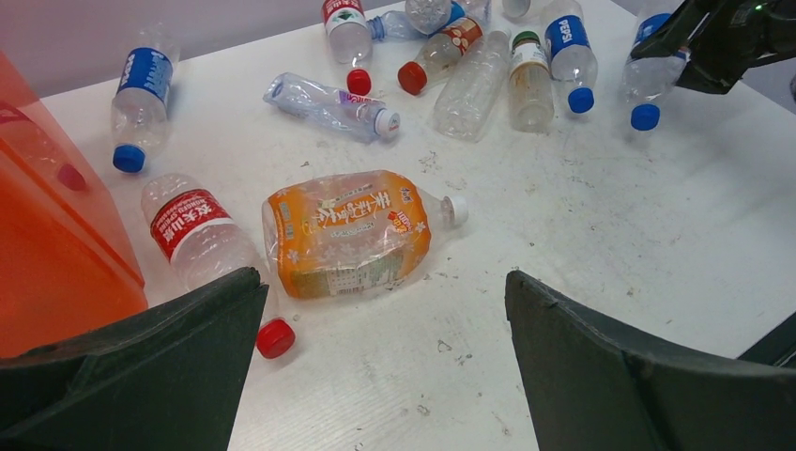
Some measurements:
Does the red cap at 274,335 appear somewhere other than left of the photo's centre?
no
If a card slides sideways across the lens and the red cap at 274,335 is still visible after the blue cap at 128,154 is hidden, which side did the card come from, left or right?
left
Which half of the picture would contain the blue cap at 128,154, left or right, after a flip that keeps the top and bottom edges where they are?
right
